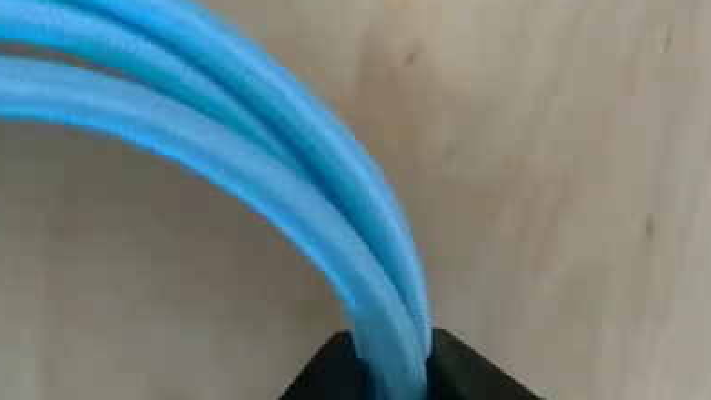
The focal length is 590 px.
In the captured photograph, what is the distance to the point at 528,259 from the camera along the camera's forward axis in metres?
0.13

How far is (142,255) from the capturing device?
108mm

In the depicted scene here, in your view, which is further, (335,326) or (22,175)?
(335,326)

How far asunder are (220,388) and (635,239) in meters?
0.10

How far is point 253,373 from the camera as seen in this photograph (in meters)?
0.12

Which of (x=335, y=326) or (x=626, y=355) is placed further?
(x=626, y=355)

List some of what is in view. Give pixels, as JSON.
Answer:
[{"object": "light blue cable coil", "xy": [73, 88]}]

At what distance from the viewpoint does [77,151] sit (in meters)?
0.10

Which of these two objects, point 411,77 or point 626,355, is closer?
point 411,77

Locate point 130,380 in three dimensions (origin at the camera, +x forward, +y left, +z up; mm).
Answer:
(115, 46, -37)

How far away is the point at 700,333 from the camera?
14.6 cm

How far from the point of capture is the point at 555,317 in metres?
0.13

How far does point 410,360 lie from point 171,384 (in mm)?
57

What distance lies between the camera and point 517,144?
0.392 ft

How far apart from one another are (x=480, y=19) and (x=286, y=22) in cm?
3.5

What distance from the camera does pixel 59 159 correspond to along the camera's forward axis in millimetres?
100

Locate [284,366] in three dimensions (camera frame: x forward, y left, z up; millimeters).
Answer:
(121, 15, -35)
